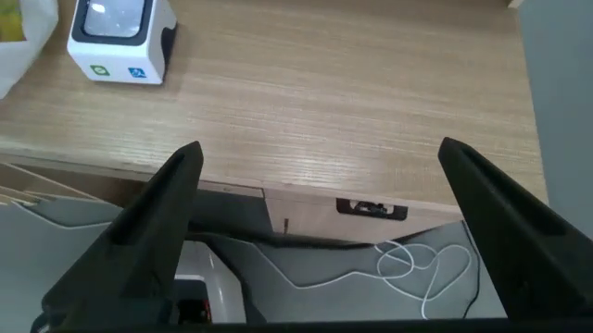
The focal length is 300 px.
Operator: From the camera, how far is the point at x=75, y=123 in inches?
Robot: About 14.5 in.
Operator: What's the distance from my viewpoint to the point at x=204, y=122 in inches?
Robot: About 15.0 in.
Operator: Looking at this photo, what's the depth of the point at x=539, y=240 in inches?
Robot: About 2.9 in.
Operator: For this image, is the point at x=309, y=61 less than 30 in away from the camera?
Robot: Yep.
